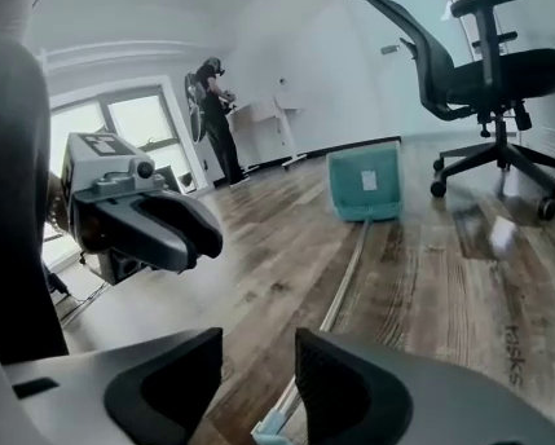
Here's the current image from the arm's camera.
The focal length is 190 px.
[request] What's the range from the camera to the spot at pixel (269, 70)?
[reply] about 2.40 m
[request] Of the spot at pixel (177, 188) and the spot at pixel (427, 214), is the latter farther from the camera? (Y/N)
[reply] N
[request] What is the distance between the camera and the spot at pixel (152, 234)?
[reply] about 0.12 m
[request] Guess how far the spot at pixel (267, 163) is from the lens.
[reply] about 3.21 m
